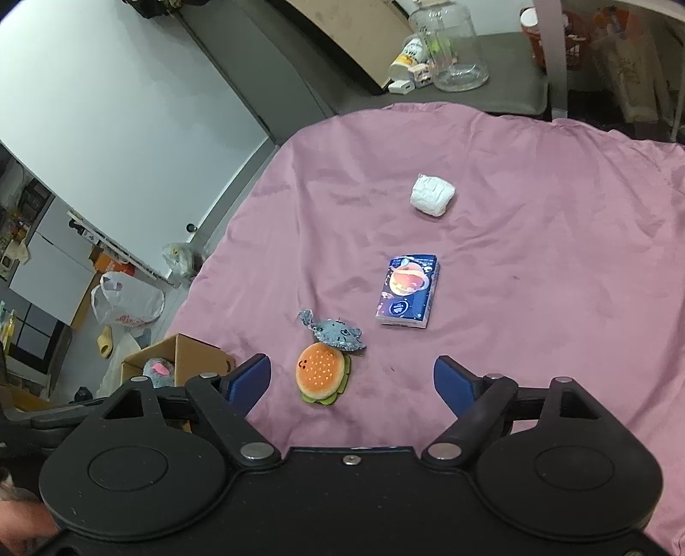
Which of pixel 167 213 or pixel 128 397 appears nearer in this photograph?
pixel 128 397

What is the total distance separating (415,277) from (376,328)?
65 mm

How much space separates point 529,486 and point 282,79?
4.768 ft

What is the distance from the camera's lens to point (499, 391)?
8.2cm

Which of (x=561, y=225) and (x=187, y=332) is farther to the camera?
(x=187, y=332)

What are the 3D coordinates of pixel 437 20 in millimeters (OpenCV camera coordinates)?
(151, -462, 408)

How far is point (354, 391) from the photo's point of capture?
0.296m

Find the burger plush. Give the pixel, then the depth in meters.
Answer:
(322, 371), 0.297 meters

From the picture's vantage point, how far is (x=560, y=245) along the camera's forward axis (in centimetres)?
26.3

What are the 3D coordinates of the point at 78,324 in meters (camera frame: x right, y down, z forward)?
(-2.117, 0.332, 1.787)

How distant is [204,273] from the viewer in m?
0.504

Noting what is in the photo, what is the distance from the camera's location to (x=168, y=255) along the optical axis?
118.2 centimetres

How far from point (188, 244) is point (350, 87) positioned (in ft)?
3.222

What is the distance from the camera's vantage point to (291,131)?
57.41 inches

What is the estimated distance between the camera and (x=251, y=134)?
147.1 centimetres

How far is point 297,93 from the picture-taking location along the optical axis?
1196 mm

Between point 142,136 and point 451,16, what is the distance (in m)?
1.243

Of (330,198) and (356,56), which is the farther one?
(356,56)
